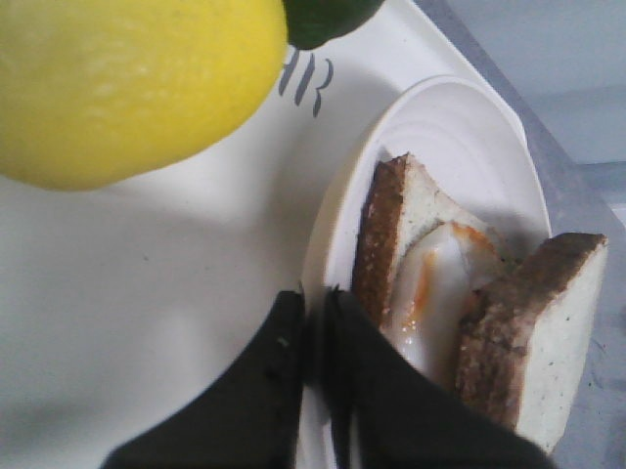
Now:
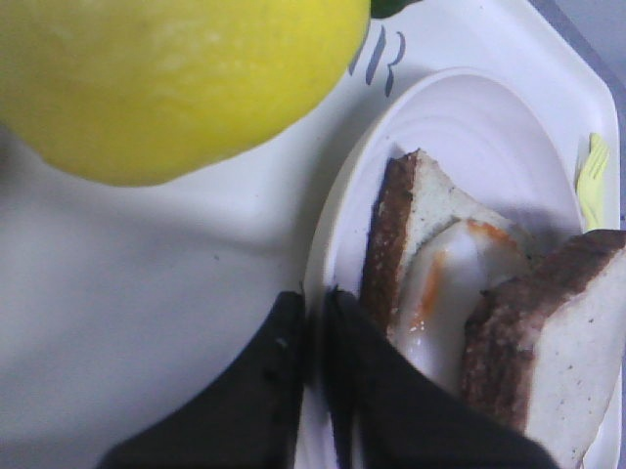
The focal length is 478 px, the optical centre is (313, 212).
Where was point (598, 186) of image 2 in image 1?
hidden
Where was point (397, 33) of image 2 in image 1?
[326, 60]
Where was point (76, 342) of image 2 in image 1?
[7, 332]
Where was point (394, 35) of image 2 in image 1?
[323, 62]
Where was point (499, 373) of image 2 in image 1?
moved
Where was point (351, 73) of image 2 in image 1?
[281, 95]
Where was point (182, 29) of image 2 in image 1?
[114, 62]
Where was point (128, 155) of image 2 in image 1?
[62, 165]
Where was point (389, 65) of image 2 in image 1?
[318, 89]
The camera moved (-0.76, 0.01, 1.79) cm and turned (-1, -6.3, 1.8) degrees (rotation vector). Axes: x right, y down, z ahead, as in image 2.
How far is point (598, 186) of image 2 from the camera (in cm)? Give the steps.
In image 1: hidden, so can't triangulate
Depth ≈ 34.2 cm
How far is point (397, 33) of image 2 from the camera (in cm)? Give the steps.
In image 1: (326, 60)
Lens distortion: small
Corrected for the turn = (326, 60) rotated by (1, 6.3, -1.8) degrees = (374, 48)
Disparity in x = 374 - 397 = -23 px
Pixels from centre = 374 - 313 = 61 px
Depth = (focal length × move right - pixels from centre × move ahead) / disparity = (478 × (-0.76) - 61 × 1.79) / (-23) = (-363.28 - 109.19) / (-23) = -472.47 / (-23) = 20.5 cm
